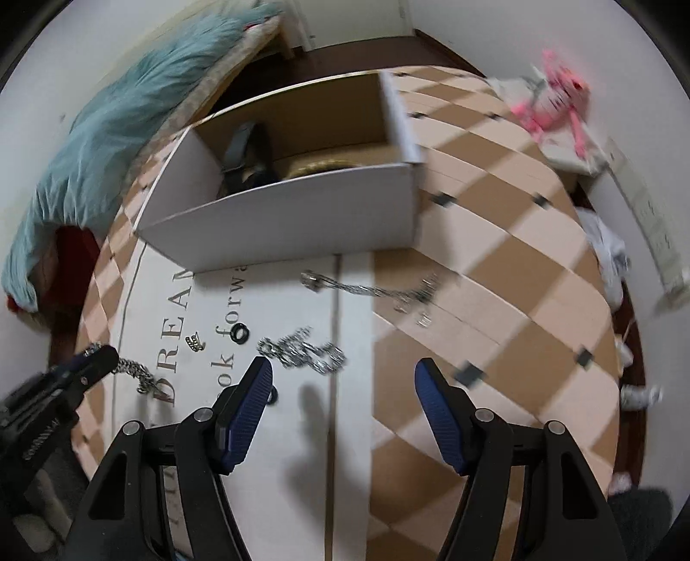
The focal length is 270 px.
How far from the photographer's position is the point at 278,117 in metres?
0.18

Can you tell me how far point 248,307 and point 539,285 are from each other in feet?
0.64

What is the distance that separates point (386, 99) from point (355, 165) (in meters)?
0.06

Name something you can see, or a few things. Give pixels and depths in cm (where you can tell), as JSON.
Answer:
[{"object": "white cardboard box", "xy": [302, 216], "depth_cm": 13.6}, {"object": "thin necklace", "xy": [371, 289]}]

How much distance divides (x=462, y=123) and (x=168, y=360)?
13.37 inches

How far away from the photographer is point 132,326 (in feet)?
0.65

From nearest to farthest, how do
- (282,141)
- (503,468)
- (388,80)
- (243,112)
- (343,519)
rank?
(503,468) < (343,519) < (388,80) < (243,112) < (282,141)

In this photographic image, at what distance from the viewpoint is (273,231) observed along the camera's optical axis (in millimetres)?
150

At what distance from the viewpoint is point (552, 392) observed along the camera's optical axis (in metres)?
0.11

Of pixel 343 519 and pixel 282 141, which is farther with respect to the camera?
pixel 282 141

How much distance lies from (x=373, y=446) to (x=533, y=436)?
89 millimetres

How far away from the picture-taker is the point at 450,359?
0.14 metres

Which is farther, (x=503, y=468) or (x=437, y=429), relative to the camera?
(x=437, y=429)

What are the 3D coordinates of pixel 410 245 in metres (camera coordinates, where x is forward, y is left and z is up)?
(0.164, -0.043, 0.031)

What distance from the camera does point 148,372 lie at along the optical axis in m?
0.17

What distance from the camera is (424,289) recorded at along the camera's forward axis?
0.15 m

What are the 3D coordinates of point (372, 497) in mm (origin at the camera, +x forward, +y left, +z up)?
(115, -16, -113)

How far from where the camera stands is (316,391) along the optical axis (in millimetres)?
145
